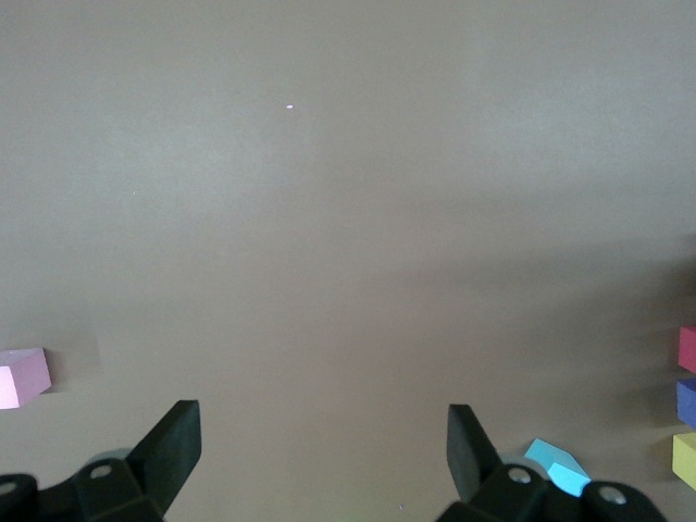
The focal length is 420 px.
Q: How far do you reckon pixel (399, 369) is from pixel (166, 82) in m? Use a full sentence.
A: Pixel (166, 82) lies at a distance from pixel (399, 369) of about 0.494 m.
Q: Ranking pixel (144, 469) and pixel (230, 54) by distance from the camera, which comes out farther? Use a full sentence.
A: Comparing how far pixel (144, 469) and pixel (230, 54) are from the camera, the farther is pixel (230, 54).
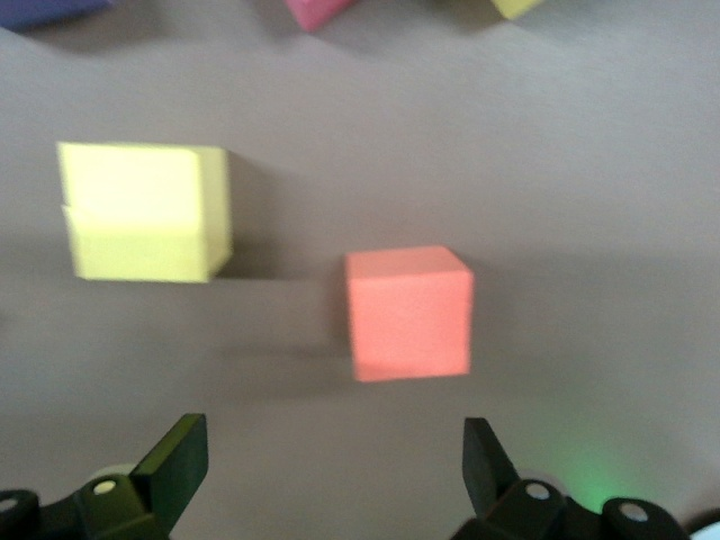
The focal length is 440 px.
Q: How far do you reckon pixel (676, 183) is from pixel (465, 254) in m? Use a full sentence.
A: Pixel (465, 254) lies at a distance from pixel (676, 183) of about 0.143 m.
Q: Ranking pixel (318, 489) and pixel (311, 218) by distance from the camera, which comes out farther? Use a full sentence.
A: Comparing how far pixel (318, 489) and pixel (311, 218) are from the camera, the farther is pixel (318, 489).
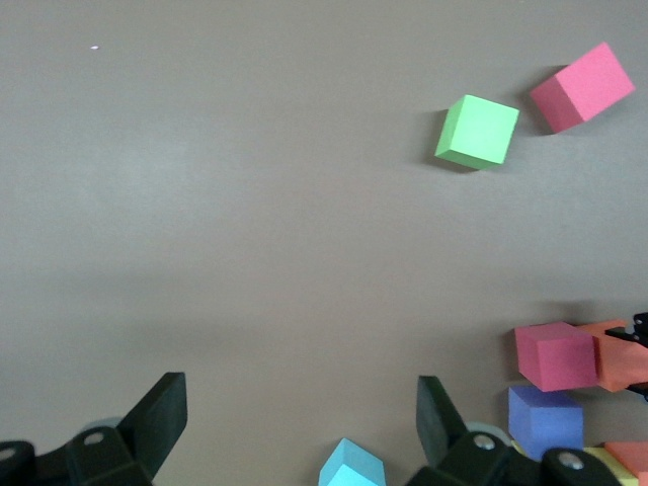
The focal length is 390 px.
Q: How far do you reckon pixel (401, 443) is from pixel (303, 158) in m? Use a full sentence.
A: Pixel (303, 158) lies at a distance from pixel (401, 443) of about 0.391 m.
